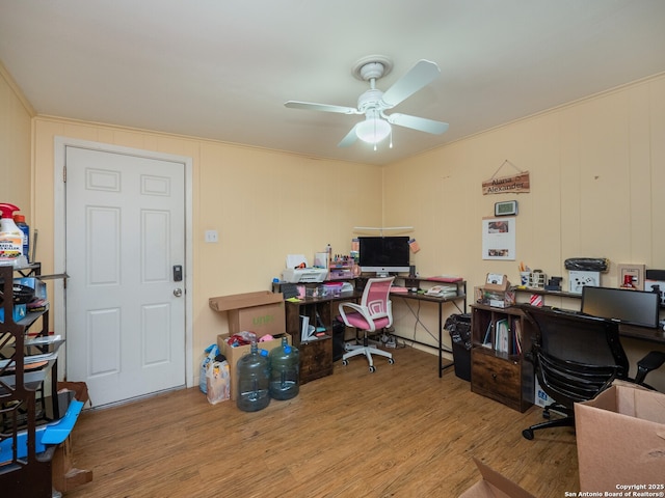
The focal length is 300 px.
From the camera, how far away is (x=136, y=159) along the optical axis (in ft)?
8.75

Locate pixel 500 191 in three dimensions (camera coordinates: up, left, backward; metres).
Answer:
(0.55, -1.61, -2.86)

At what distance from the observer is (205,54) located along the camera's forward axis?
66.3 inches

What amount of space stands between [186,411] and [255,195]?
6.93ft

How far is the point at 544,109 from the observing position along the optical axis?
96.6 inches

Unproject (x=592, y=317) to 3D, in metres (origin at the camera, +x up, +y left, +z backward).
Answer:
(-0.40, -1.49, -1.71)

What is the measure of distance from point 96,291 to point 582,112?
4198 mm

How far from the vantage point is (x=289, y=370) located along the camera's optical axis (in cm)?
277

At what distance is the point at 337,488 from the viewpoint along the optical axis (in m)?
1.66

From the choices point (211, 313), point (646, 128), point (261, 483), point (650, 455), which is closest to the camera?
point (650, 455)

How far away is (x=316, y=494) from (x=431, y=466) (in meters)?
0.71

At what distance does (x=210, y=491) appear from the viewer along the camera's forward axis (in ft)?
5.40

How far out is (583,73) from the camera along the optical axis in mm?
1931

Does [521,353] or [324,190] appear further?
[324,190]

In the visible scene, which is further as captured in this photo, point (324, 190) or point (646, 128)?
point (324, 190)

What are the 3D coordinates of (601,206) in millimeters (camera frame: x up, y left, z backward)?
(320, -2044, -2266)

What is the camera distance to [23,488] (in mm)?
1261

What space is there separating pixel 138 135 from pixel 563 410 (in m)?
4.03

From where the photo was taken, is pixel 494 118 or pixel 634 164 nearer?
pixel 634 164

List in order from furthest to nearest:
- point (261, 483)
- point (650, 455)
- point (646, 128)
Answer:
point (646, 128), point (261, 483), point (650, 455)

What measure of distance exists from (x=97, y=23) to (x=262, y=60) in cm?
79

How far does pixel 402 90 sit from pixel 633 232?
2.00 meters

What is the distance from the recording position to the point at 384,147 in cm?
338
